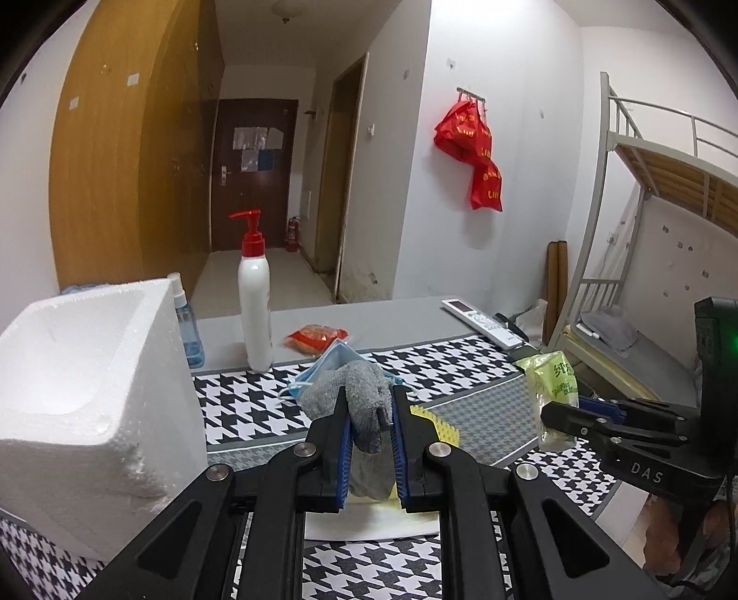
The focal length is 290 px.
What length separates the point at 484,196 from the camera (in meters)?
1.39

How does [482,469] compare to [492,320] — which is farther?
[492,320]

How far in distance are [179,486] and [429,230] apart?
58.24 inches

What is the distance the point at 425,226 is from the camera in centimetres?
143.0

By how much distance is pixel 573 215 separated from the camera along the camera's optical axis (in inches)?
74.74

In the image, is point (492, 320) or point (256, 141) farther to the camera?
point (256, 141)

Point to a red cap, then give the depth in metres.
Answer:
(253, 245), 0.306 metres

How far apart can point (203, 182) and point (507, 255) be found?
3.07 meters

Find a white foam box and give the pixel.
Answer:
[89,369]

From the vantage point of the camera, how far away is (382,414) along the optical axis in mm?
93

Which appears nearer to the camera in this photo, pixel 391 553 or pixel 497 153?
pixel 391 553

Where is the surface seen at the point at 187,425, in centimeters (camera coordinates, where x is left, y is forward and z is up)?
(14.6, 17.9, -9.8)

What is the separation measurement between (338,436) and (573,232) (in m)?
2.60

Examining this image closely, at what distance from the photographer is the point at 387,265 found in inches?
61.24

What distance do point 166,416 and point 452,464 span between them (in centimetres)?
16.5

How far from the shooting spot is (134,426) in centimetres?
8.3

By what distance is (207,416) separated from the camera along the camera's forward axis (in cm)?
26.4

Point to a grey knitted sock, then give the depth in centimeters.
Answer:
(364,392), 9.6 centimeters

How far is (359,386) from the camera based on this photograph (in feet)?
0.33

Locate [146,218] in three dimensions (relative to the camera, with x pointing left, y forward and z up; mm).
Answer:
(1079, 1047, 420)
